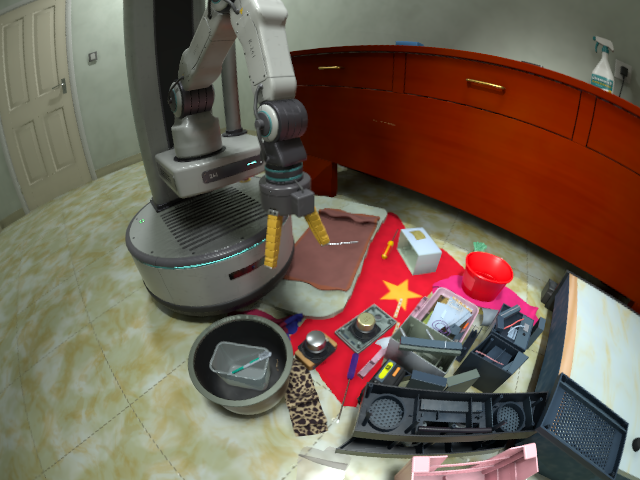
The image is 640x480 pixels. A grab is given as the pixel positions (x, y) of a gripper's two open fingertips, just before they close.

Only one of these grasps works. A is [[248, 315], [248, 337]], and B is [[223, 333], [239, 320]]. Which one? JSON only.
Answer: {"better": "A", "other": "finger_hits_object"}

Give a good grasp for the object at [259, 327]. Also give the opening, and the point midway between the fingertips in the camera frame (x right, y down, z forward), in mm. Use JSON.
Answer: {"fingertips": [[266, 352], [292, 340]], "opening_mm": 66, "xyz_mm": [-92, 240, 568]}

